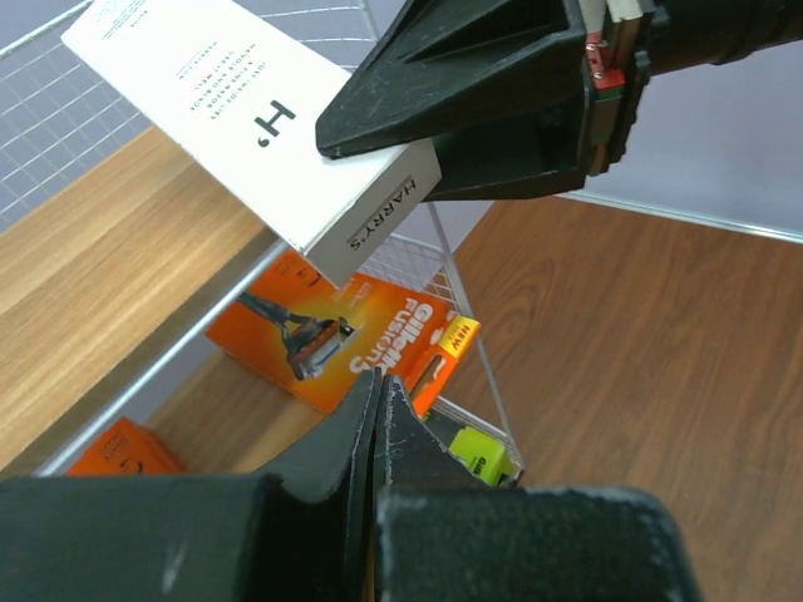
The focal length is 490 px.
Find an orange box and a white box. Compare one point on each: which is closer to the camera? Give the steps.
Orange box: pixel (127, 450), depth ≈ 33.3 cm
White box: pixel (227, 84), depth ≈ 16.8 cm
Depths: 16.8 < 33.3
Closer: white box
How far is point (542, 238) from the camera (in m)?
0.716
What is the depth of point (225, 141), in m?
0.160
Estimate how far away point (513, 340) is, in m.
0.620
